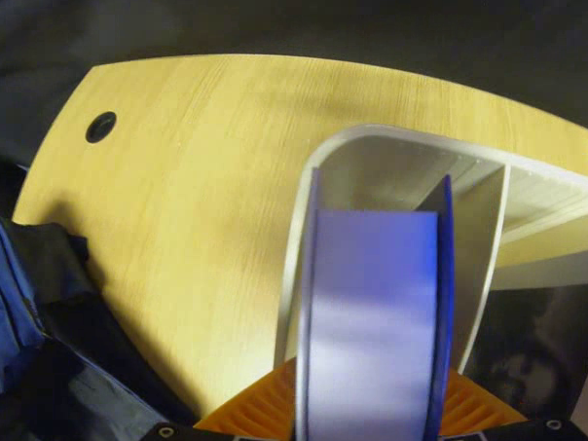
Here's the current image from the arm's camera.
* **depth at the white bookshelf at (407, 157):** 0.14 m.
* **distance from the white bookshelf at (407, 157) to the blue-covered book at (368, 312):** 0.09 m.
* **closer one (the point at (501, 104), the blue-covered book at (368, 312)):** The blue-covered book at (368, 312).
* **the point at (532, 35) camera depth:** 0.16 m.
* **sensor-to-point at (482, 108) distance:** 0.31 m.
